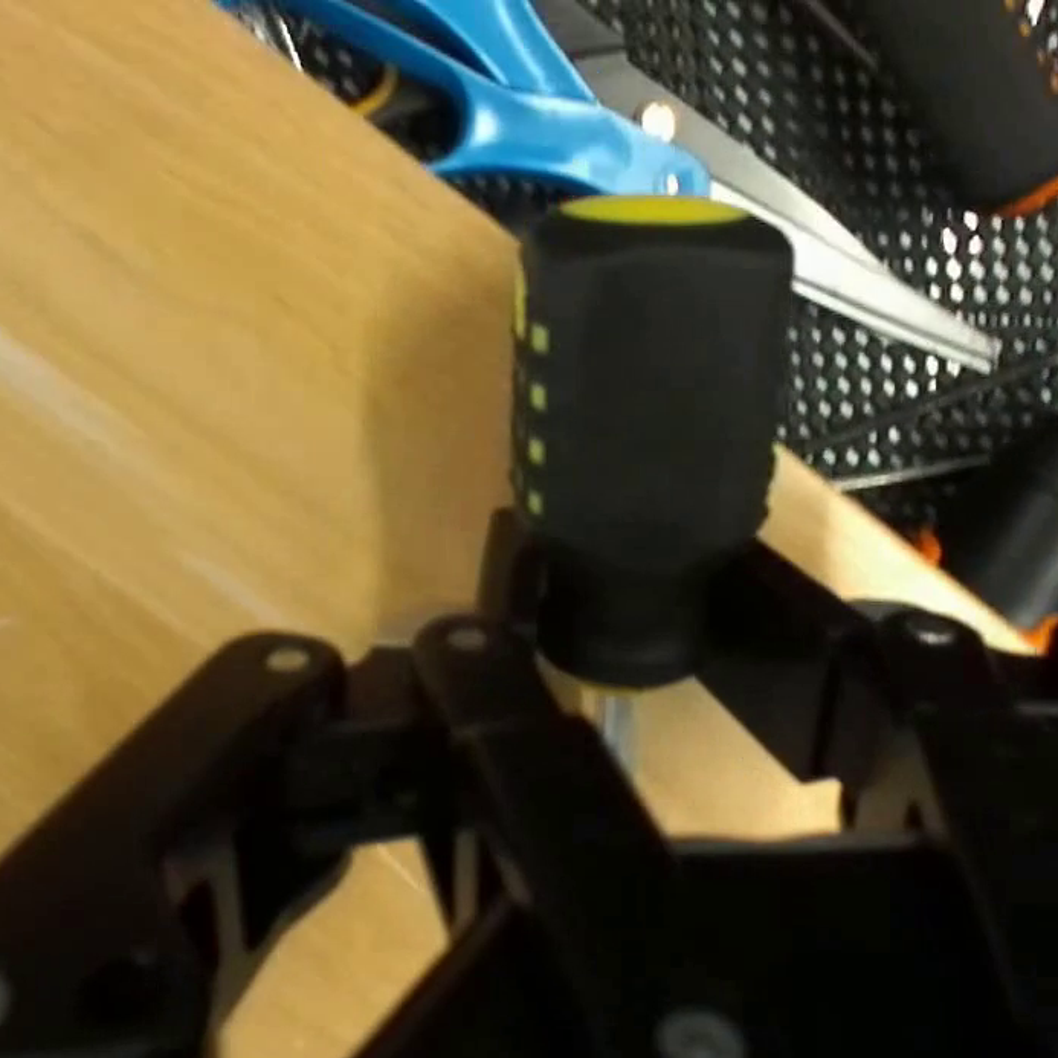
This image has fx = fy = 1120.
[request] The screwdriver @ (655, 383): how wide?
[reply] 3.2 cm
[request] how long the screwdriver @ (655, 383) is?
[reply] 6.3 cm
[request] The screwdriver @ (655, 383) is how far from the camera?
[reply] 13.4 cm
